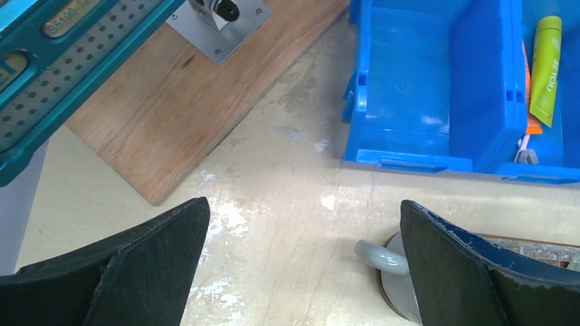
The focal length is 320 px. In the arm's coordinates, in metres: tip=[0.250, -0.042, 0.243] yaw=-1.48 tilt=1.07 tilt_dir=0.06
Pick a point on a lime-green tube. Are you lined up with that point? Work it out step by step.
Lime-green tube: at (546, 58)
Where the gripper would land if lowered straight down: (300, 218)
Offset right in the image ≈ 0.303 m
Offset up in the image ≈ 0.198 m
Image right, in the arm's axes = (cos(yaw), sin(yaw)) = (cos(-1.48), sin(-1.48)) = (0.091, -0.996)
Image up, in the arm's axes = (-sin(yaw), cos(yaw)) = (0.996, 0.091)
Move = offset right × image right + offset up × image up = 0.303 × (0.091, -0.996) + 0.198 × (0.996, 0.091) = (0.225, -0.284) m
Goal = tip + move = (0.250, -0.042) + (0.225, -0.284) = (0.475, -0.326) m
Distance to move = √(0.225² + (-0.284)²) = 0.362 m
Lined up (within 0.02 m)? 0.362 ≥ 0.02, so no
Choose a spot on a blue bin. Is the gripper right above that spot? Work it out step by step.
Blue bin: at (434, 110)
Where the gripper would land if lowered straight down: (300, 218)
Offset right in the image ≈ 0.169 m
Offset up in the image ≈ 0.137 m
Image right, in the arm's axes = (cos(yaw), sin(yaw)) = (cos(-1.48), sin(-1.48)) = (0.091, -0.996)
Image up, in the arm's axes = (-sin(yaw), cos(yaw)) = (0.996, 0.091)
Move = offset right × image right + offset up × image up = 0.169 × (0.091, -0.996) + 0.137 × (0.996, 0.091) = (0.152, -0.156) m
Goal = tip + move = (0.250, -0.042) + (0.152, -0.156) = (0.402, -0.198) m
Distance to move = √(0.152² + (-0.156)²) = 0.218 m
Lined up (within 0.02 m)? 0.218 ≥ 0.02, so no
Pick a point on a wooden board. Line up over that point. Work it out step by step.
Wooden board: at (160, 113)
Where the gripper would land if lowered straight down: (300, 218)
Offset right in the image ≈ -0.168 m
Offset up in the image ≈ 0.119 m
Image right, in the arm's axes = (cos(yaw), sin(yaw)) = (cos(-1.48), sin(-1.48)) = (0.091, -0.996)
Image up, in the arm's axes = (-sin(yaw), cos(yaw)) = (0.996, 0.091)
Move = offset right × image right + offset up × image up = -0.168 × (0.091, -0.996) + 0.119 × (0.996, 0.091) = (0.103, 0.178) m
Goal = tip + move = (0.250, -0.042) + (0.103, 0.178) = (0.353, 0.136) m
Distance to move = √(0.103² + 0.178²) = 0.206 m
Already lined up (within 0.02 m)? 0.206 ≥ 0.02, so no
